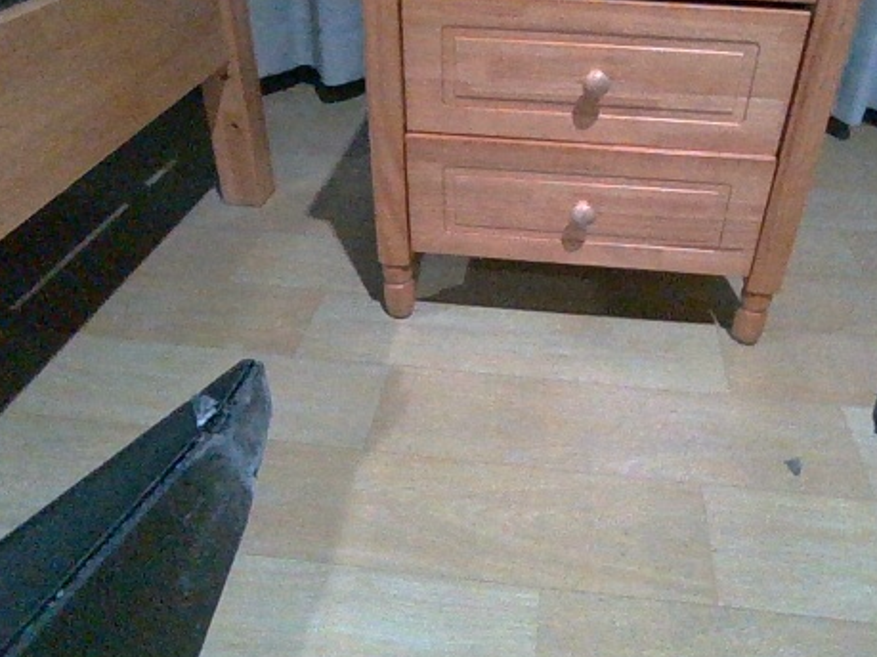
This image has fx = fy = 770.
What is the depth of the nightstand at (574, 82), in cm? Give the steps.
True span ≈ 43.0 cm
Endpoints: (367, 67), (832, 102)
Span in pixels = √((832 − 367)² + (102 − 67)²) = 466 px
Depth = focal length × true span ÷ span in pixels = 770 × 43.0 ÷ 466 = 71.1 cm
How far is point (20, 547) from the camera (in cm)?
6.7
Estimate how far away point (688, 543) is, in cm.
65.2
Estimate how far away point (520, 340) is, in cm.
88.7
